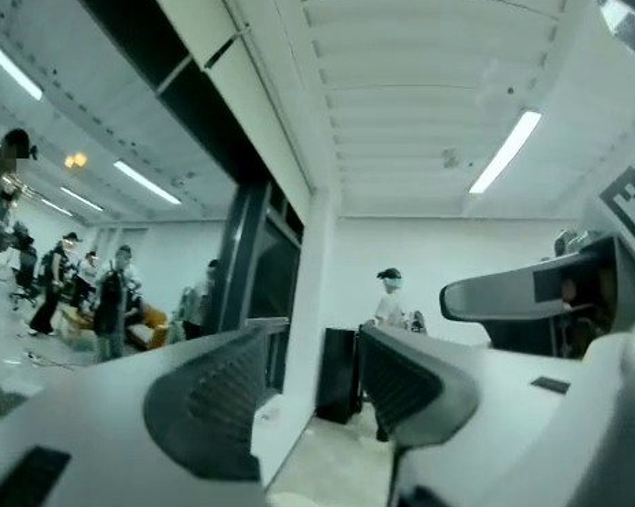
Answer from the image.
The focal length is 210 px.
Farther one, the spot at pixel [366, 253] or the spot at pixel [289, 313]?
The spot at pixel [366, 253]
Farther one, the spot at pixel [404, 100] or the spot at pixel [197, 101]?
The spot at pixel [404, 100]
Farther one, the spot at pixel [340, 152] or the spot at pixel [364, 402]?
The spot at pixel [364, 402]
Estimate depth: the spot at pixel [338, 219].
3.05 m
